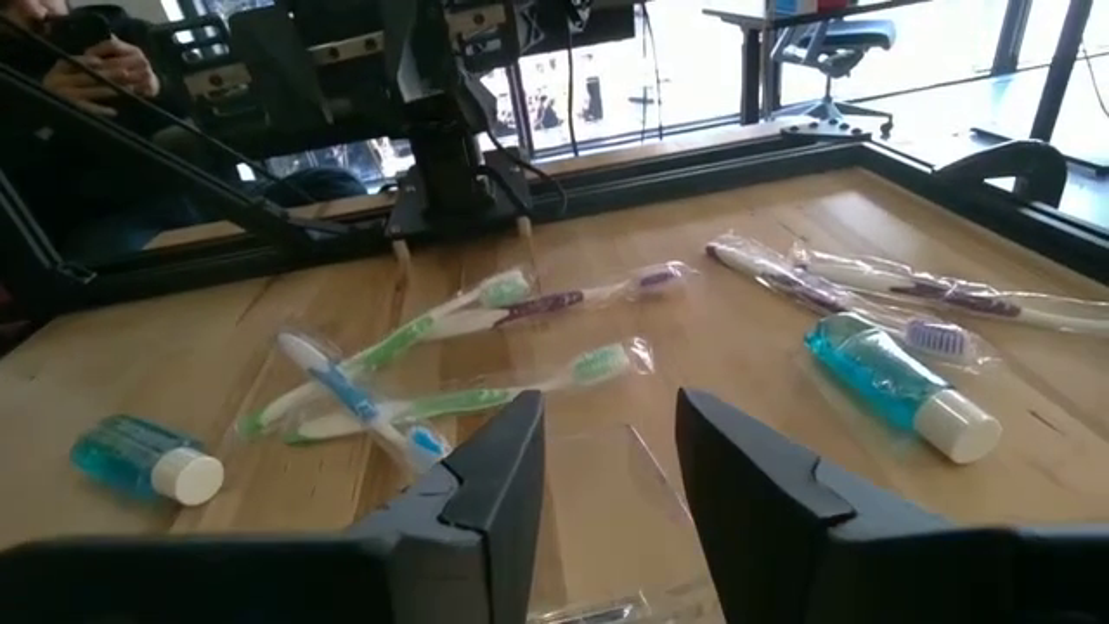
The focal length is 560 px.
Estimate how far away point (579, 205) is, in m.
0.498
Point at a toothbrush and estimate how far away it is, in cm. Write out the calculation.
Pixel: (652, 279)
Endpoints: (431, 333), (688, 271)
Size in the image = sqrt((688 - 431)^2 + (333 - 271)^2) = 264 px
Real size: about 17.7 cm
Depth = focal length * real size / size in the image = 560 * 17.7 / 264 = 37.5 cm
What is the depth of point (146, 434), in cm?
28.7
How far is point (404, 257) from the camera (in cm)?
47.1
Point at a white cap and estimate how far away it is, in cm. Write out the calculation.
Pixel: (953, 423)
Endpoints: (939, 450), (974, 405)
Size in the image = sqrt((974 - 939)^2 + (450 - 405)^2) = 57 px
Real size: about 2.2 cm
Depth = focal length * real size / size in the image = 560 * 2.2 / 57 = 21.6 cm
